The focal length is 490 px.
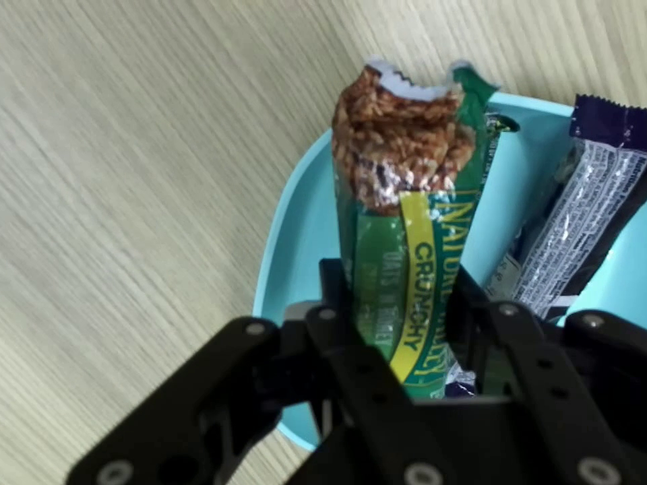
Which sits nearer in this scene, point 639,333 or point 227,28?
point 639,333

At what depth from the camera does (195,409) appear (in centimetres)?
9.2

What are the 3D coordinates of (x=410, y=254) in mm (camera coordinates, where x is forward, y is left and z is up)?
(142, -25, -4)

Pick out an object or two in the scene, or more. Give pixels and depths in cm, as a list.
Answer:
- green wrapped granola bar (396, 233): 13.9 cm
- turquoise tray (294, 269): 23.0 cm

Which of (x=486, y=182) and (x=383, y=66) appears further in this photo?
(x=486, y=182)

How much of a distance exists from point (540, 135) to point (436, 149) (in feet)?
0.345

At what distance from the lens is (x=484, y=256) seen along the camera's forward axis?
0.790ft

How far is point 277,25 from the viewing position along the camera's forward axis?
19.3 cm

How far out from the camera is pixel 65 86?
0.195 meters

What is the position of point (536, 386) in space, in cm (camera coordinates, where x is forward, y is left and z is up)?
(9.3, -3.9, -2.6)

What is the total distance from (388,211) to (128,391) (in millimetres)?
192

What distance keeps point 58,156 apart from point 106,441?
0.160 meters

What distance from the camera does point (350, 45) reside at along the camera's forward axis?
19.9cm

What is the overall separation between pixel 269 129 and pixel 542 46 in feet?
0.380

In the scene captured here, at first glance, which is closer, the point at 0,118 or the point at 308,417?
the point at 0,118

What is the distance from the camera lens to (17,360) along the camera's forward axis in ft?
0.802

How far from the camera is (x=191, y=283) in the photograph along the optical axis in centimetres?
23.5

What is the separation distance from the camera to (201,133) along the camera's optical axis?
0.679 feet
